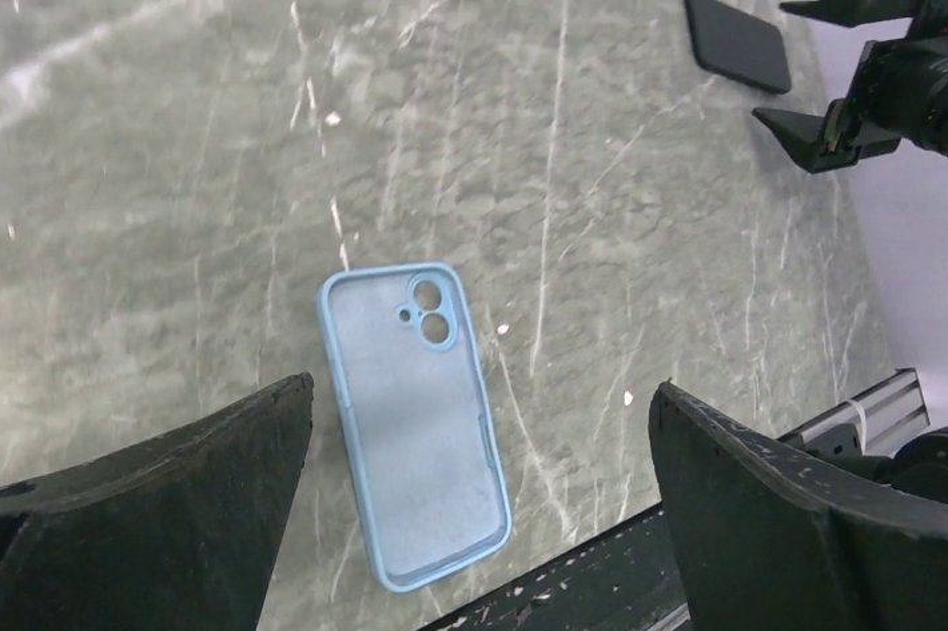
**Question:** Please tell me how long the blue case is. Answer in centimetres.
**Answer:** 15.4cm

**Question:** From this vantage point, how far off is the blue case, in centimetres?
**Answer:** 28.9cm

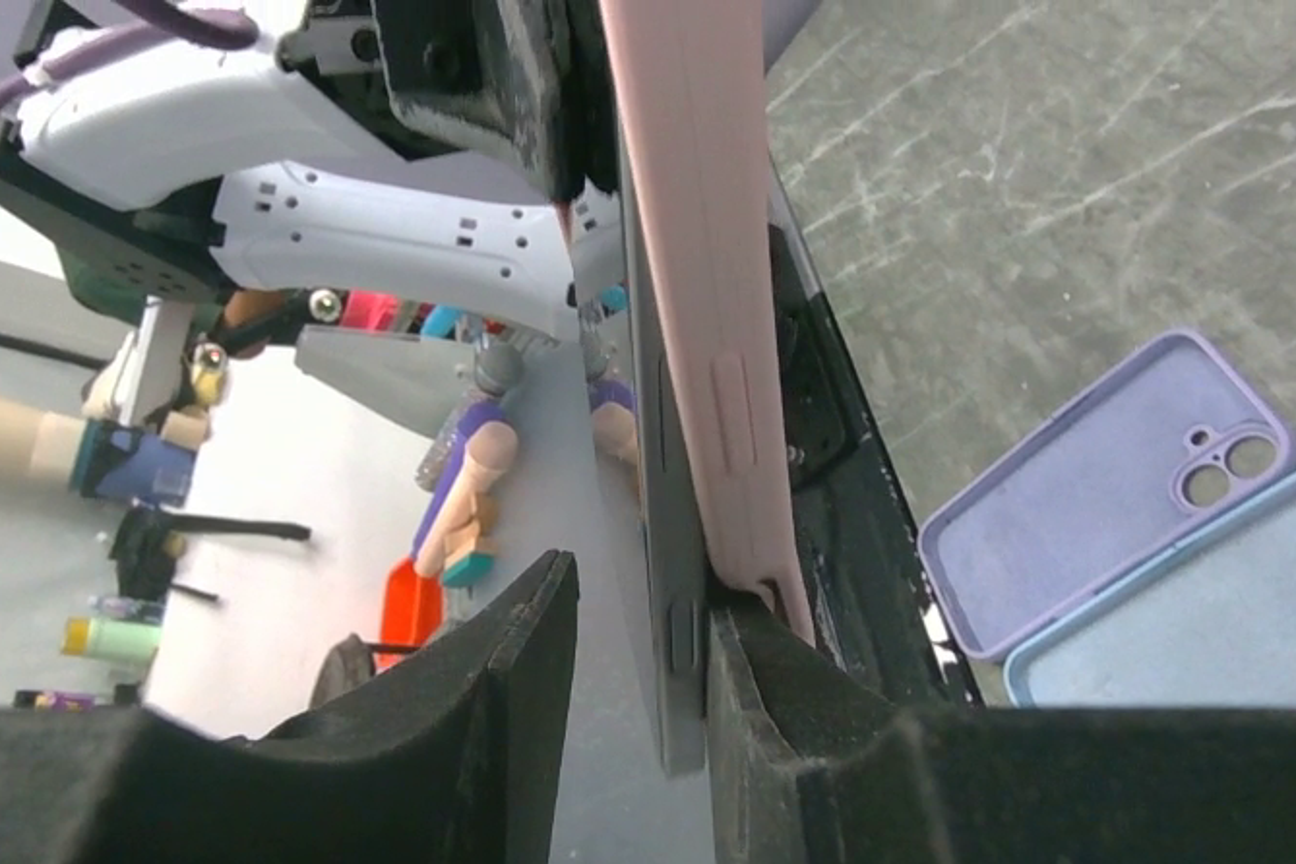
**Question:** Please tell me how long the purple case at 1157,450 is. Answer in centimetres.
**Answer:** 15.1cm

**Question:** From this vantage point, how far off is the pink case at 690,86, in centimetres?
**Answer:** 8.2cm

